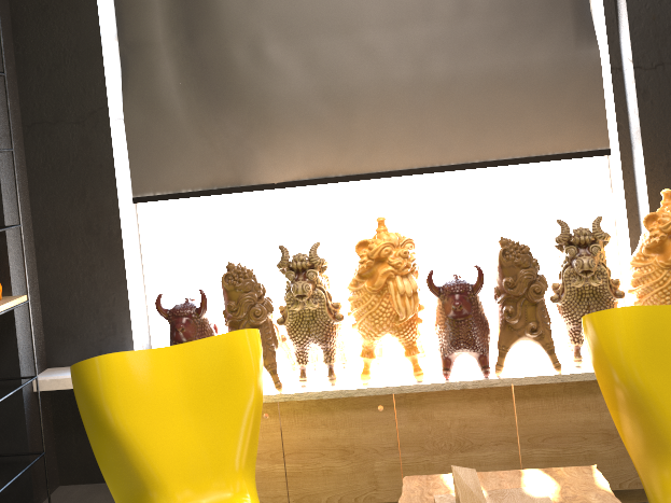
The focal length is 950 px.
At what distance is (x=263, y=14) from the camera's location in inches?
168

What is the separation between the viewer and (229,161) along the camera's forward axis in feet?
14.4

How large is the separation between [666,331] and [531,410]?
87 centimetres

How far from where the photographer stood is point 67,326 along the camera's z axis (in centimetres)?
454

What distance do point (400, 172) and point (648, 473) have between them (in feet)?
5.74

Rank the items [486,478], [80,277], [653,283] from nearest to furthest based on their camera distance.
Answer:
[486,478], [653,283], [80,277]

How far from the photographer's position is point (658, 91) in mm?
3972

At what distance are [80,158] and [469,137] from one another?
1813 millimetres

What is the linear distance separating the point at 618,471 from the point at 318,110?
6.30ft

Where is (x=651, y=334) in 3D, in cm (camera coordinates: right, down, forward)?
(96, 25, 301)

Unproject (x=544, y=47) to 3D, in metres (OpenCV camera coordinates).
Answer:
(0.92, -0.90, 4.19)

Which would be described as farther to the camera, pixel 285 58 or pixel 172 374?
pixel 285 58

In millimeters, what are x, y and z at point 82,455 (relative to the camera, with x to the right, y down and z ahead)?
(-1204, 961, 4604)

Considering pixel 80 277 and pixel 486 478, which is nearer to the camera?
pixel 486 478

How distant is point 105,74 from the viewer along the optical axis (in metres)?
4.37

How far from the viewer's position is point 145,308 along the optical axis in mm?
4751

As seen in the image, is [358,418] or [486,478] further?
[358,418]

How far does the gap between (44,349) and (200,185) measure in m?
1.09

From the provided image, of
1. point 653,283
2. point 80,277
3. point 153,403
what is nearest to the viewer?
point 153,403

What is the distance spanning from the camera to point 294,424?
12.7ft

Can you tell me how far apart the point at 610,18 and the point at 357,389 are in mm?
1944

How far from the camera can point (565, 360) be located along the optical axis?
12.9 ft

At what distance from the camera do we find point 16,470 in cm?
433
